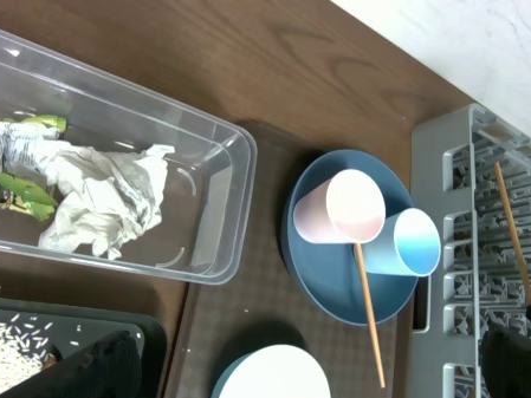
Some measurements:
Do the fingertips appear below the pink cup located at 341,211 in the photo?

yes

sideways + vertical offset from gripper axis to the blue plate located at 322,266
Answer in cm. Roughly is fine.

2 centimeters right; 19 centimeters down

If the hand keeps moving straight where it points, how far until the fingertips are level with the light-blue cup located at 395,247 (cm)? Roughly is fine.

28 centimeters

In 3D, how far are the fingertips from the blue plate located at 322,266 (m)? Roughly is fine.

0.36 meters

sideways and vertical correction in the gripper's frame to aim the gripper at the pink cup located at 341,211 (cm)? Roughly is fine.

3 centimeters right; 10 centimeters down

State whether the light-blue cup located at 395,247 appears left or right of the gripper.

right

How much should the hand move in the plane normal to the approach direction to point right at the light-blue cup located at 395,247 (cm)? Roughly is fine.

9 centimeters right; 14 centimeters down

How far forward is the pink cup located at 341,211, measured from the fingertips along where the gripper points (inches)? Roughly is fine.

11 inches

